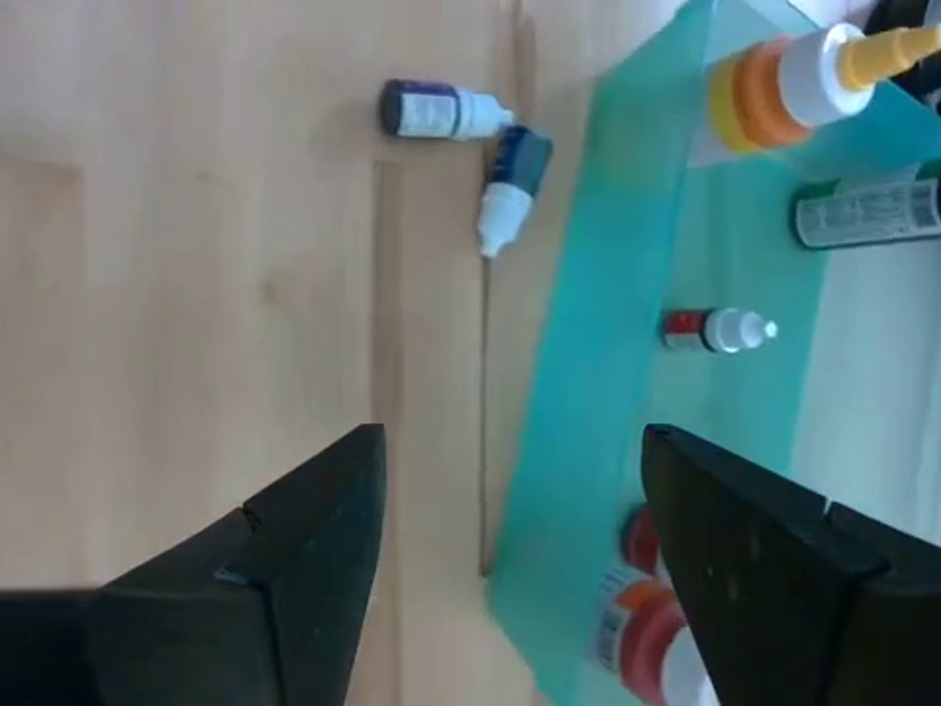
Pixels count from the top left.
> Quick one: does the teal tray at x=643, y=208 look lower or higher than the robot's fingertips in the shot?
higher
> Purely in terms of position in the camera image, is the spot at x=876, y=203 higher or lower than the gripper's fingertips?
higher
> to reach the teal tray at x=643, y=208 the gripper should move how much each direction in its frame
4.8 centimeters right, 2.5 centimeters up and 12.3 centimeters forward
